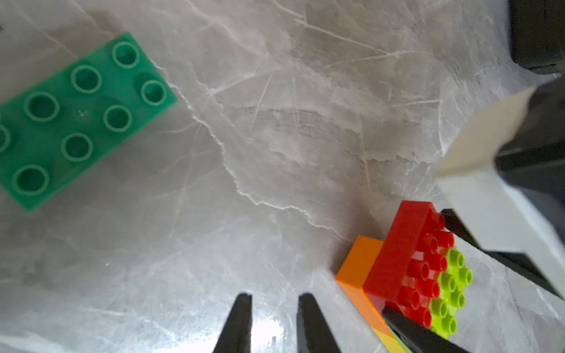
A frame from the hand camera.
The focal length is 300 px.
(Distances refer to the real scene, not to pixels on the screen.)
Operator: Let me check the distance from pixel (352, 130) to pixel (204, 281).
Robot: 127 millimeters.
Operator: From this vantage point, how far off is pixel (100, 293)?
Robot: 130 millimeters.
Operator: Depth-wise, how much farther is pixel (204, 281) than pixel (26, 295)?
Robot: 38 millimeters.
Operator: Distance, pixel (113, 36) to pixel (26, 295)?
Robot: 102 millimeters.
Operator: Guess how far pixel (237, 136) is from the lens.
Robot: 161 millimeters.
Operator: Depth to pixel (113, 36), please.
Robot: 126 millimeters.
